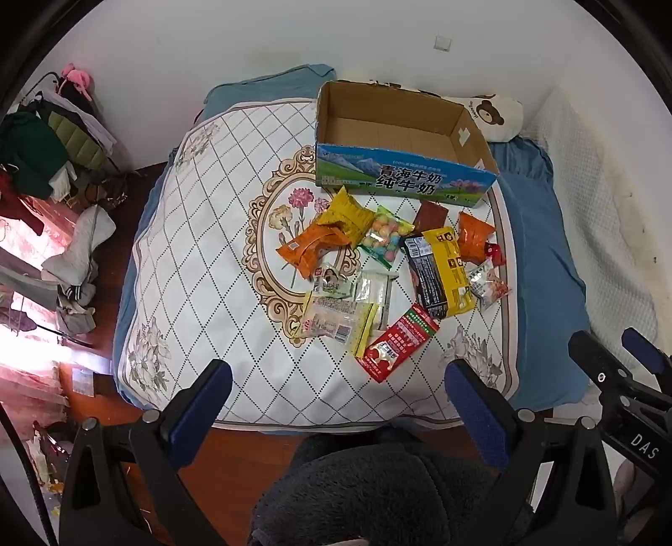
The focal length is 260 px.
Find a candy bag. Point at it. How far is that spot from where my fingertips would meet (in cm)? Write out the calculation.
Where the fingertips would meet: at (338, 352), depth ≈ 13.1 cm
Candy bag: at (388, 228), depth ≈ 45.2 cm
Ahead = object depth − fingertip depth = 45.2 − 13.1 = 32.1 cm
Right of the fingertips ≈ 9.1 cm
Down from the fingertips ≈ -13.6 cm
Distance = √(ahead² + right² + down²) = √(32.1² + 9.1² + (-13.6)²) = 36.0 cm
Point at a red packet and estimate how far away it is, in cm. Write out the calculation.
Position in the image: (416, 326)
Edge pixels: (367, 372), (428, 314)
Span in pixels = √((428 − 367)² + (372 − 314)²) = 84 px
Physical span ≈ 13.6 cm
Depth = focal length × physical span / span in pixels = 260 × 13.6 / 84 = 42.1 cm
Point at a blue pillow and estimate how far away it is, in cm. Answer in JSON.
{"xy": [551, 290], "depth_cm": 79.8}
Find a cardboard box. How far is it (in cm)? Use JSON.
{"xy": [388, 141], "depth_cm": 54.6}
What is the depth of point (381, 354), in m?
0.389
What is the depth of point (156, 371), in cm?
37.4
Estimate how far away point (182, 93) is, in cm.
105.1
